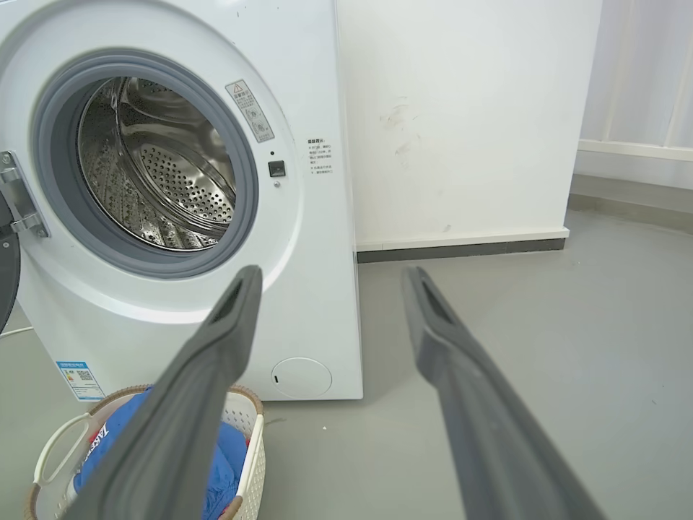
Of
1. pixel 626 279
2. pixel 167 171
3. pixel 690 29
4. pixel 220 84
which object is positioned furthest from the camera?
pixel 690 29

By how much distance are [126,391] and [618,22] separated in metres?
1.821

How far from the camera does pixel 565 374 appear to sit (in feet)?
2.431

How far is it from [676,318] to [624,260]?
0.920ft

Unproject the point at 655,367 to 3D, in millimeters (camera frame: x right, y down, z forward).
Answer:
(624, 218, 735)

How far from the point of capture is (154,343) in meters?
0.624

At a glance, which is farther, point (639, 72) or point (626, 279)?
point (639, 72)

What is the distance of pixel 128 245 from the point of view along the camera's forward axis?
59.9 centimetres

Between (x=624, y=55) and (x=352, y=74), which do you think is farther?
(x=624, y=55)

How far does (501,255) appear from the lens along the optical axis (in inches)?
46.77

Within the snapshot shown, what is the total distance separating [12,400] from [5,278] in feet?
1.619

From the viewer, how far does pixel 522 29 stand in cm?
88.8

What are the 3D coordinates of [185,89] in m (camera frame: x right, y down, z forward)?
(-0.206, -0.218, 0.439)

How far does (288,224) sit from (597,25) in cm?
94.0

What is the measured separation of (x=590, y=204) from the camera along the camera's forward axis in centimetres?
141.5

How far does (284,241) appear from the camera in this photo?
1.773 ft

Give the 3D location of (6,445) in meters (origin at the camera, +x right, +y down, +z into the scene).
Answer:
(-0.694, 0.382, 0.664)

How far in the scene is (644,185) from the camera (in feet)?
4.740

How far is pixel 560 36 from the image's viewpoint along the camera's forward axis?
0.895m

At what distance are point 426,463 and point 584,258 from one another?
856 mm

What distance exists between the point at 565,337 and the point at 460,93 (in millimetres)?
665

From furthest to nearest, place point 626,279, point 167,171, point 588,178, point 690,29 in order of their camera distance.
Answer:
point 588,178 > point 690,29 > point 626,279 > point 167,171

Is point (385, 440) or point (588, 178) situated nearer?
point (385, 440)
